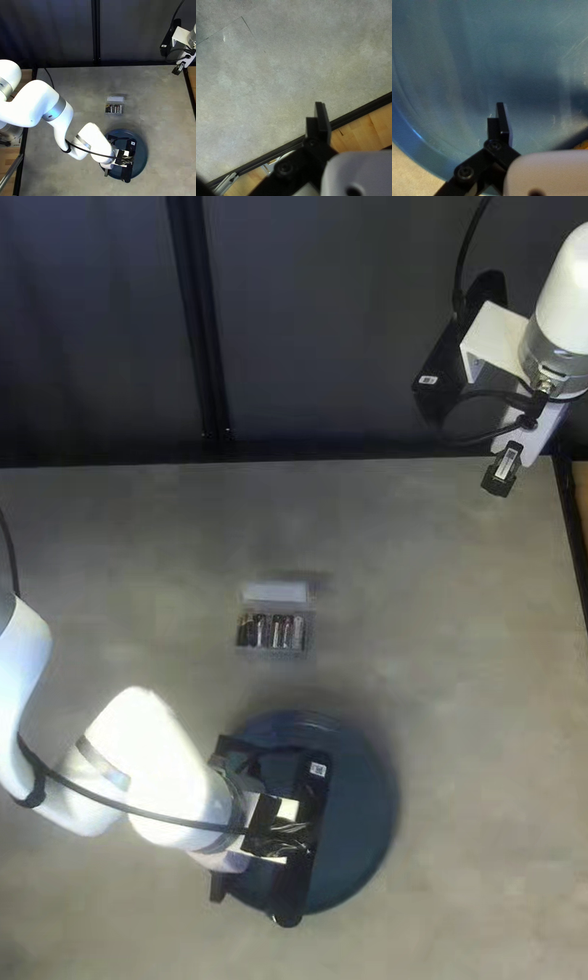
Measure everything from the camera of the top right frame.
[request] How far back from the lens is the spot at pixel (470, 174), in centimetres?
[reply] About 9.2 cm.
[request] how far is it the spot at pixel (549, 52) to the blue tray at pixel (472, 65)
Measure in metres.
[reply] About 0.063 m.
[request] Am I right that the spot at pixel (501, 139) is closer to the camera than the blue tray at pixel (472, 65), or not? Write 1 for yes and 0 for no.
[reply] 1
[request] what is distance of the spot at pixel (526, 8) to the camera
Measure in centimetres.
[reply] About 14.4 cm.
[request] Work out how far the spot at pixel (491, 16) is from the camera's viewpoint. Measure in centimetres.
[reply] About 14.7 cm.
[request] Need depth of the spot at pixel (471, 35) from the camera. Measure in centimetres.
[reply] About 15.3 cm.
